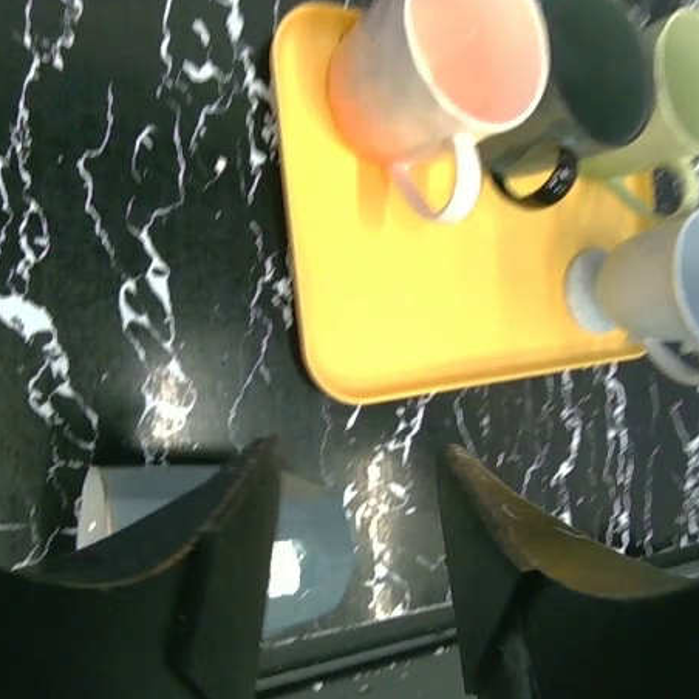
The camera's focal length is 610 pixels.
<question>Hey, is the yellow tray at x=415, y=306 off to the left of your fingertips?
A) Yes
B) No</question>
<answer>B) No</answer>
<question>Tell me if the gripper is on the right or left side of the dark grey mug at x=596, y=105 as shown in the photo.
A) right
B) left</question>
<answer>B) left</answer>
<question>Quick check: if the gripper pushes 400 millimeters straight ahead, do the fingertips stop short of the yellow tray at x=415, y=306?
A) Yes
B) No</question>
<answer>B) No</answer>
